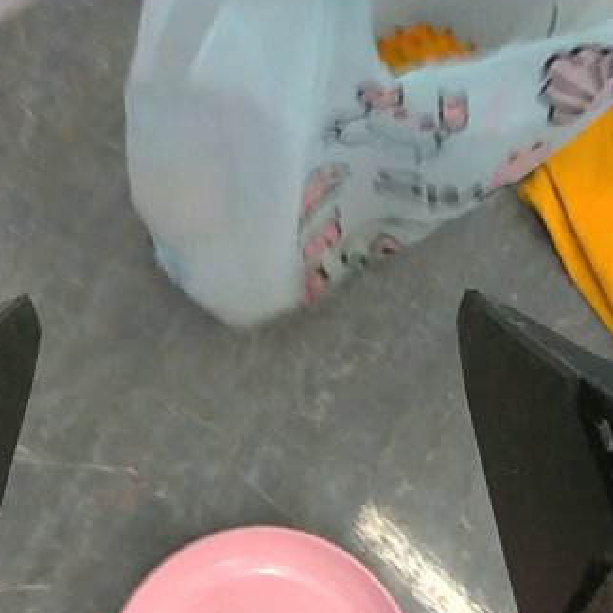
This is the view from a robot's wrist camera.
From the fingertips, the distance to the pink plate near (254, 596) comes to 39.6 cm.
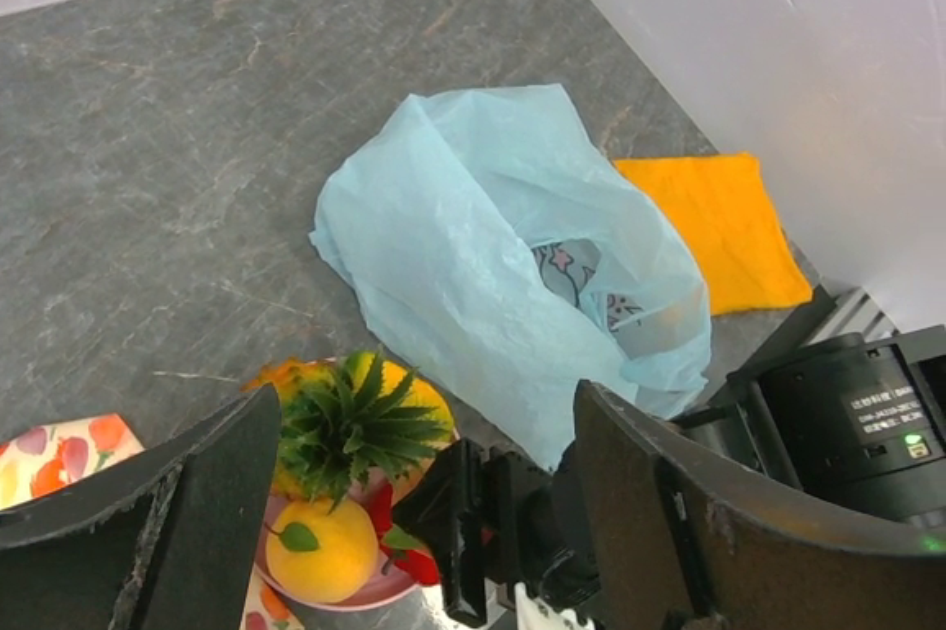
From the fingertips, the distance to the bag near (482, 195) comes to 38.5 cm.
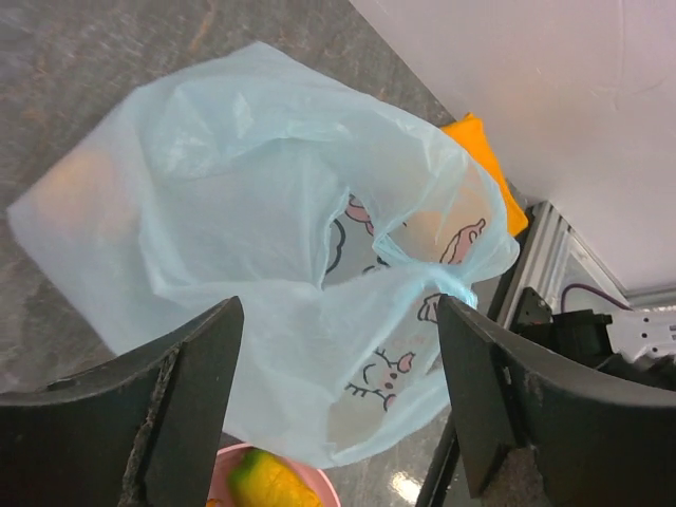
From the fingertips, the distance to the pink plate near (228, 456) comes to 28.5 cm.
